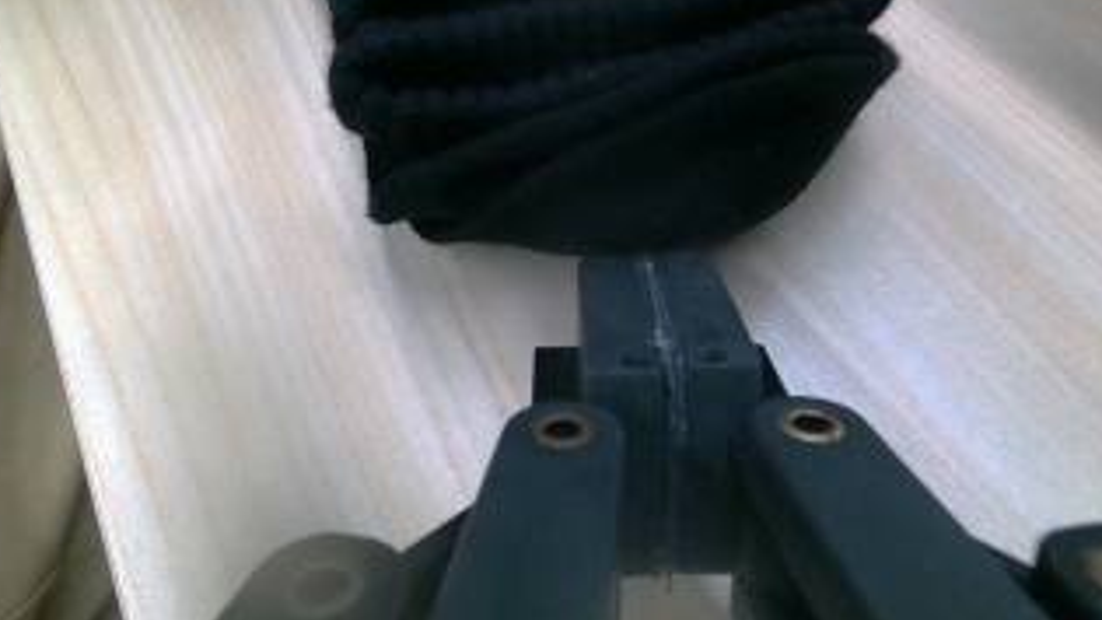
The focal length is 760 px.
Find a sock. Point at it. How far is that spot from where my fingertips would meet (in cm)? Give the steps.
Where the fingertips would meet: pixel (632, 306), depth ≈ 11.2 cm
Sock: pixel (613, 61), depth ≈ 9.9 cm
Forward = object depth − fingertip depth = 9.9 − 11.2 = -1.3 cm
Right of the fingertips ≈ -0.3 cm
Down from the fingertips ≈ -3.3 cm
Straight-line distance = √(forward² + right² + down²) = √((-1.3)² + (-0.3)² + (-3.3)²) = 3.6 cm
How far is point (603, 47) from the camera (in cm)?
9.9
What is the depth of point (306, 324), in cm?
12.2
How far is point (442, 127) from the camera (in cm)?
9.5
